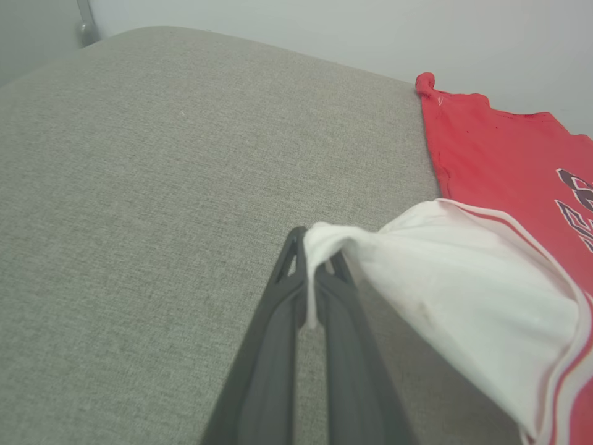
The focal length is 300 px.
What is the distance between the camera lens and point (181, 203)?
213 mm

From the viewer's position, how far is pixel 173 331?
0.553ft

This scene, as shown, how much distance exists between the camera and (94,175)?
22.2 cm

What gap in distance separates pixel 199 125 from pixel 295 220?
0.131 m

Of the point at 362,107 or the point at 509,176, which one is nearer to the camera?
the point at 509,176

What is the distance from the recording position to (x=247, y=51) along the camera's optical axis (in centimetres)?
40.6

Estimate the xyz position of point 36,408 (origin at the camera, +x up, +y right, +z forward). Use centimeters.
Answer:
(-8.8, -12.2, 14.8)

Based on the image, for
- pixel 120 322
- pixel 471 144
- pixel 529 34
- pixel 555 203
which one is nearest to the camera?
pixel 120 322

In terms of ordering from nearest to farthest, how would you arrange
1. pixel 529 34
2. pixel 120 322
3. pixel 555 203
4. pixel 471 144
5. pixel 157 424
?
pixel 157 424 → pixel 120 322 → pixel 555 203 → pixel 471 144 → pixel 529 34

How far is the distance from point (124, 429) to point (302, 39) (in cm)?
64.5

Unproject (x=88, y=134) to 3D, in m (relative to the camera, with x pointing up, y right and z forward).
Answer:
(0.070, -0.164, 0.249)

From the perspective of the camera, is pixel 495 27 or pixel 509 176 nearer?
pixel 509 176

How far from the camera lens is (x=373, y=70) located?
1.931 feet

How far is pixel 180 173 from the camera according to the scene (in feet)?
0.752

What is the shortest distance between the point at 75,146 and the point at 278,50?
0.305 meters

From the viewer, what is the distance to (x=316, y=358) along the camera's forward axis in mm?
157

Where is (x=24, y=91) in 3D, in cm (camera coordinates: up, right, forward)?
(12.3, -25.5, 29.0)

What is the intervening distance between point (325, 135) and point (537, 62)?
0.521m

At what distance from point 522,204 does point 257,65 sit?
12.85 inches

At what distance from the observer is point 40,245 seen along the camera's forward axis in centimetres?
18.8

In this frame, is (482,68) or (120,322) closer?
(120,322)

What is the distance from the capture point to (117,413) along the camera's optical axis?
0.149 meters

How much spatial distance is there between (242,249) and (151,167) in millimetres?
99
